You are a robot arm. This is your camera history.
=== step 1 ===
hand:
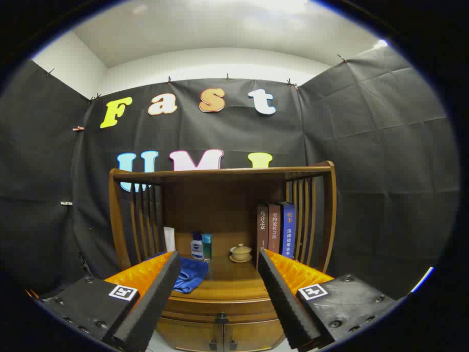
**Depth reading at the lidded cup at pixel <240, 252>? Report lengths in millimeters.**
556 mm

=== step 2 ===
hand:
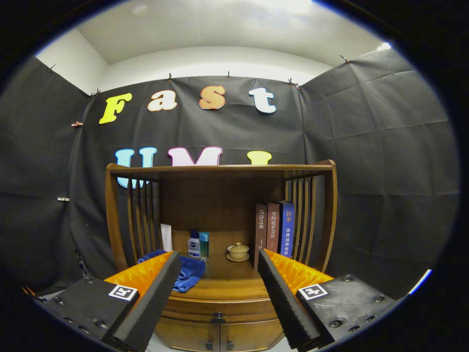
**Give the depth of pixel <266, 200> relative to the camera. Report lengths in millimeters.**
669 mm

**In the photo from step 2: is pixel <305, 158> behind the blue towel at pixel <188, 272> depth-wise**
yes

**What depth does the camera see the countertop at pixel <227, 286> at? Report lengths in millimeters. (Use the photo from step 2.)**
377 mm

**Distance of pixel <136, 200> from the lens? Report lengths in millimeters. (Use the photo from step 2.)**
443 mm

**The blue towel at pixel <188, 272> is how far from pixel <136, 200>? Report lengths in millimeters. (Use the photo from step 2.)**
294 mm

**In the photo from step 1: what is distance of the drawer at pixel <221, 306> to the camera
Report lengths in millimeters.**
297 mm

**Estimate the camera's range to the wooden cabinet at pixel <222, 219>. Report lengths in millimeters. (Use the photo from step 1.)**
660 mm

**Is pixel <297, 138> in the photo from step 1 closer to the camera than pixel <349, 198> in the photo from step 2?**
no

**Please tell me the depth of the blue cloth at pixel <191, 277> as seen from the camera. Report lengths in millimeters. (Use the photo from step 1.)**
375 mm

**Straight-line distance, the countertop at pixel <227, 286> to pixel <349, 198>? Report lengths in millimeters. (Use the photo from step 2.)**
821 mm

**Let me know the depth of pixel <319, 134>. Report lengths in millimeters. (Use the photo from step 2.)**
1065 mm

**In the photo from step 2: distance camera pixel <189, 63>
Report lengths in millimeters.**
1217 mm

